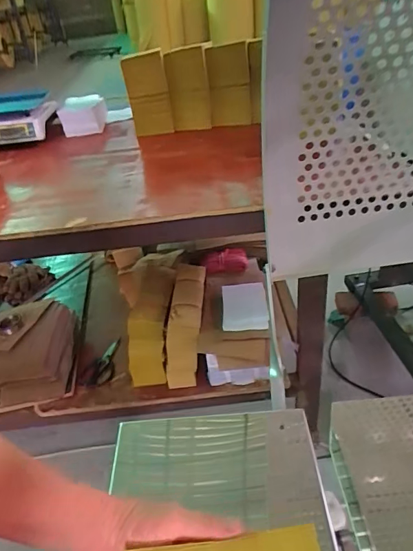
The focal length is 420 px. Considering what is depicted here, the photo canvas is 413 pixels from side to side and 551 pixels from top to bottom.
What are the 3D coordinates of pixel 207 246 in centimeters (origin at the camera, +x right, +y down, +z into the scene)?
(0.3, -8.6, 125.1)

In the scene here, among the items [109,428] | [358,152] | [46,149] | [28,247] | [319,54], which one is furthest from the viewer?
[109,428]

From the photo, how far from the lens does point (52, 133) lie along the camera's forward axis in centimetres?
127.3

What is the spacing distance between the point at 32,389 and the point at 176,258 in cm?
53.2

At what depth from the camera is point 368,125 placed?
581 millimetres

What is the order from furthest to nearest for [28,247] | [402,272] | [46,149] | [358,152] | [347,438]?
[402,272] > [46,149] > [347,438] > [28,247] > [358,152]

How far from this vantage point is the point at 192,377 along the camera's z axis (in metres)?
1.088

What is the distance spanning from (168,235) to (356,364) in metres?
1.062

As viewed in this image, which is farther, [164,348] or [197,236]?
[164,348]

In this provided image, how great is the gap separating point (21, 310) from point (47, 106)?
24.48 inches

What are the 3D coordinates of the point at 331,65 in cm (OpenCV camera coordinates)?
(15.5, -26.1, 51.8)

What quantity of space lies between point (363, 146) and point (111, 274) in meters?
1.137

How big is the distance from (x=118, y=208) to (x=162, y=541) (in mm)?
644

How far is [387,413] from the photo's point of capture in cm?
88.8

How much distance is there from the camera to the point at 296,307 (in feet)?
3.244

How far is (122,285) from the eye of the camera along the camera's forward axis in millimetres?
1351

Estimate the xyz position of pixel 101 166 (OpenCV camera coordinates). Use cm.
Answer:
(-26.7, -27.7, 106.1)

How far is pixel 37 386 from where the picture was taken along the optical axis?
1.069 metres

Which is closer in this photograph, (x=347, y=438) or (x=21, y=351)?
(x=347, y=438)

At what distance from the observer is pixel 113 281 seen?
5.001 feet

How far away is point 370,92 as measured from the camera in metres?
0.553

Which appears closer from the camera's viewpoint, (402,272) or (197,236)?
(197,236)

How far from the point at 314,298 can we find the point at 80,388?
0.665 metres
